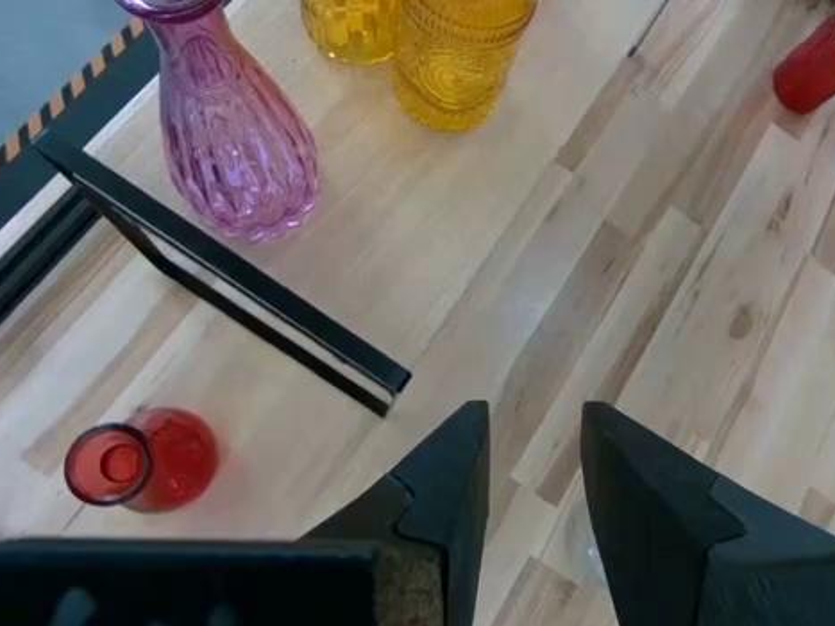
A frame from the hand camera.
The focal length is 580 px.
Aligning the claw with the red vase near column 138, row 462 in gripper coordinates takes 0.203 m left and 0.122 m down.
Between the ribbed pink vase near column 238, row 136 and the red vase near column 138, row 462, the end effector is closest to the ribbed pink vase.
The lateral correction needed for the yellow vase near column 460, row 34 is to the left.
